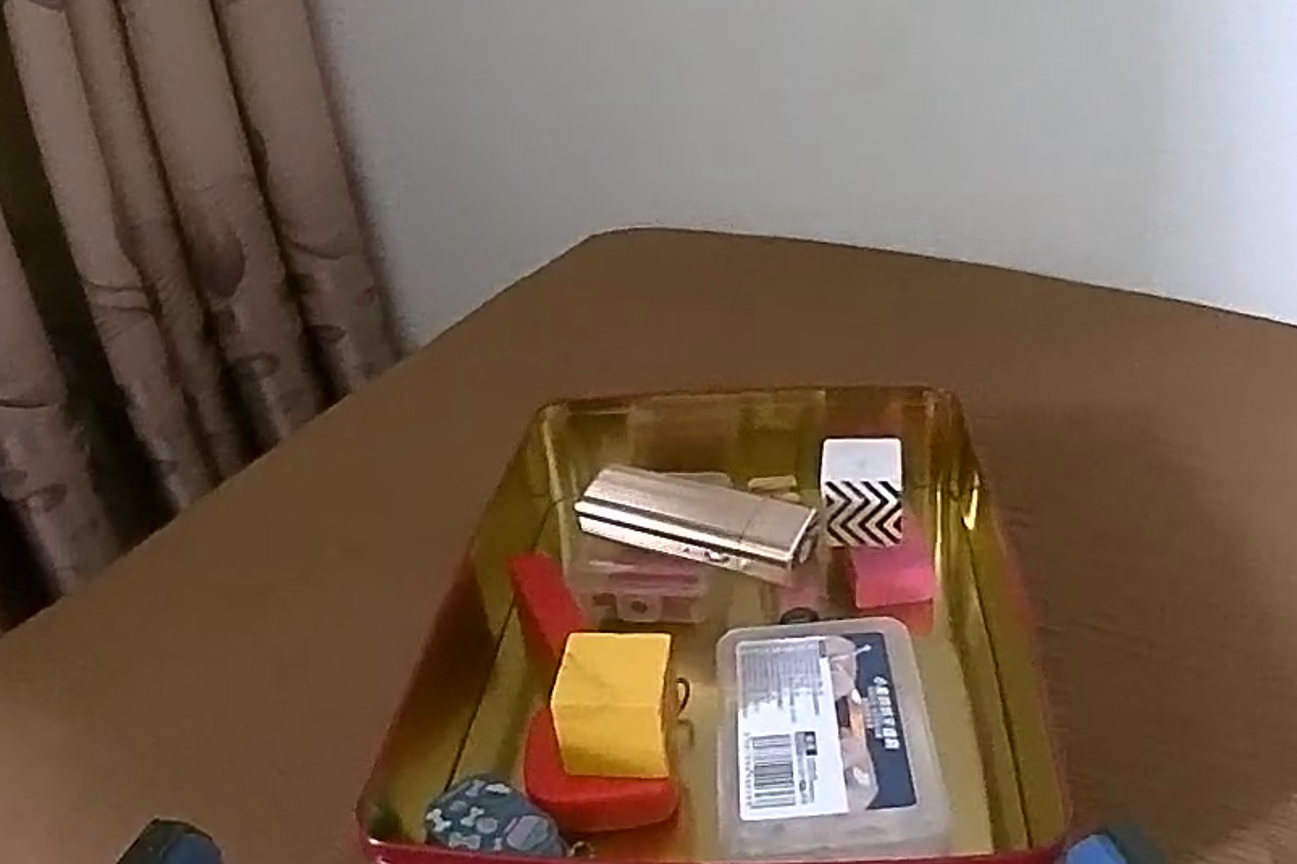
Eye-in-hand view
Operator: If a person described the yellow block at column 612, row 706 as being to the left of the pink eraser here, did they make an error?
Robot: no
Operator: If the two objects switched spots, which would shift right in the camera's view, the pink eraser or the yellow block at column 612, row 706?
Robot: the yellow block
